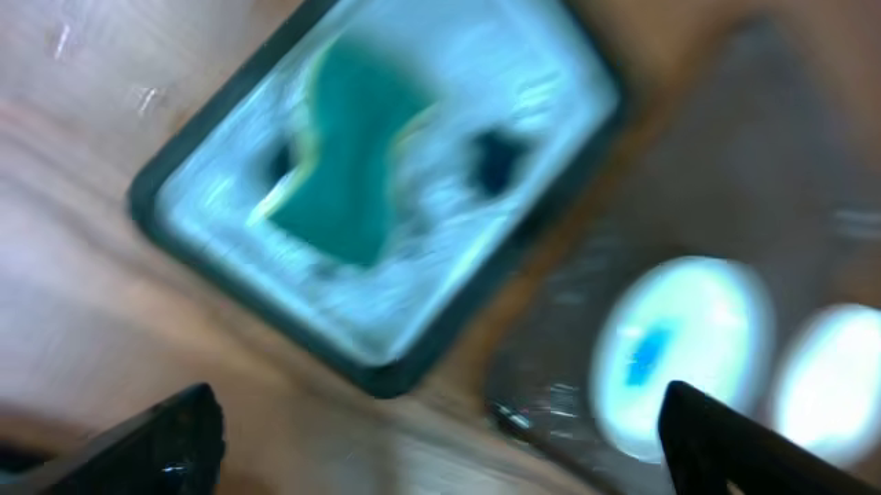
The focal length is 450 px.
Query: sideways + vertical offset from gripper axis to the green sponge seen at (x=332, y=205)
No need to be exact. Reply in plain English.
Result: Aligning the claw with the green sponge seen at (x=332, y=205) in gripper coordinates takes 65 mm to the left and 22 mm down.
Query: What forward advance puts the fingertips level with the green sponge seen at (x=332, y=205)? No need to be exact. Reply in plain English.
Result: Looks like 179 mm.
